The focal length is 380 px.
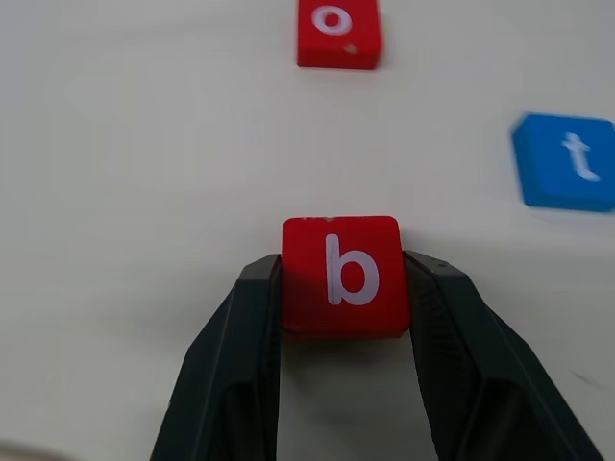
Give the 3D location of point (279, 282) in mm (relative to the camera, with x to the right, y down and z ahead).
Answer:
(-5, 12, 87)

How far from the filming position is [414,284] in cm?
8.6

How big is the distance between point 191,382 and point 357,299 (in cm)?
4.4

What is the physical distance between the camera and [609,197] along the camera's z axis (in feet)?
0.375

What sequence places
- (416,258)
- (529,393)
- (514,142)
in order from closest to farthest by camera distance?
(529,393) < (416,258) < (514,142)

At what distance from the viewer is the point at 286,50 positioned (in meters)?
0.146

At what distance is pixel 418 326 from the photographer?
0.084 meters

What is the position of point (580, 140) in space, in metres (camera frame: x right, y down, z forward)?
(0.090, -0.029, 0.121)

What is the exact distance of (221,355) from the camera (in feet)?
0.205

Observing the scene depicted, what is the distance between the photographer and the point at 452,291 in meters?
0.072

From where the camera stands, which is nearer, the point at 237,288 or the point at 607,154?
the point at 237,288

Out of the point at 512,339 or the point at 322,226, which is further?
the point at 322,226

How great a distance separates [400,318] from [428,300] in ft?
0.043

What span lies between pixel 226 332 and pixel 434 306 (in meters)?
0.040

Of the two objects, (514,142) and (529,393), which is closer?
(529,393)

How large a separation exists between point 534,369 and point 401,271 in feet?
0.119

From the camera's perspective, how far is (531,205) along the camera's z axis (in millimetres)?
122

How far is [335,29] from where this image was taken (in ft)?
0.448

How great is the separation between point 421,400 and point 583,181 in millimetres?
84

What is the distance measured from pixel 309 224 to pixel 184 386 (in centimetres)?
5.1

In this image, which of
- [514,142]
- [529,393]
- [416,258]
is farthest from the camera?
[514,142]

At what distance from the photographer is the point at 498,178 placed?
0.127 metres

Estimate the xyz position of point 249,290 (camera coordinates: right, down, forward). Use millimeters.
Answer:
(-10, 12, 75)
